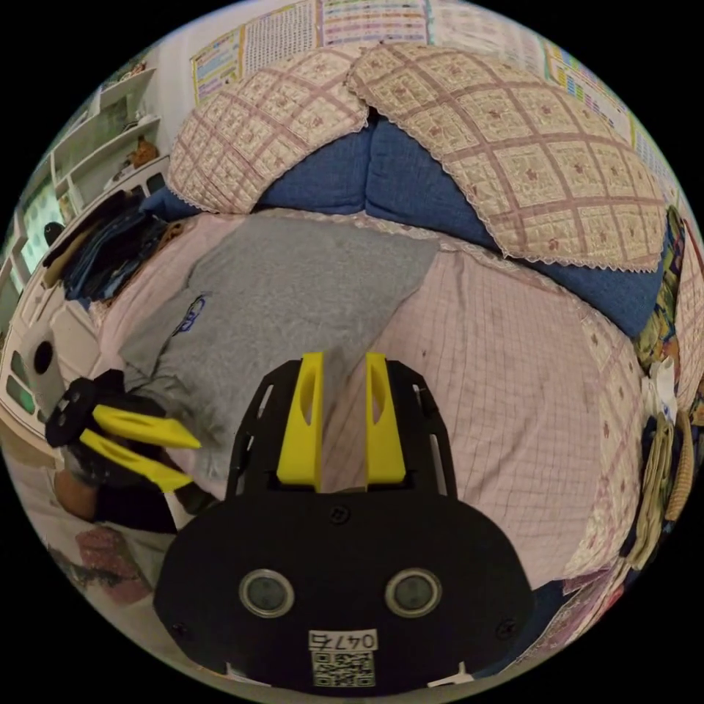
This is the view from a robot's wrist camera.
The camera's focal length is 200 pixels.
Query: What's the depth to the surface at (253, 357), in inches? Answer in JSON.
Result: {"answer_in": 11.5}
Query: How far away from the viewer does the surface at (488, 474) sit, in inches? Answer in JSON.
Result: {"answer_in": 8.2}
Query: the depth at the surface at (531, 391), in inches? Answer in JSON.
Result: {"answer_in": 10.2}
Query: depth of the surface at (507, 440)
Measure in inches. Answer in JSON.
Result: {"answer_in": 8.9}
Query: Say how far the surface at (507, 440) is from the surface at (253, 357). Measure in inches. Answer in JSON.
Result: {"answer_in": 15.6}
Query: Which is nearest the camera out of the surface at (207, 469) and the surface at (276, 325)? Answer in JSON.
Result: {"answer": "surface at (207, 469)"}
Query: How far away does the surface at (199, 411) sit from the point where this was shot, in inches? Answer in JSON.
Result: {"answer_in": 9.7}
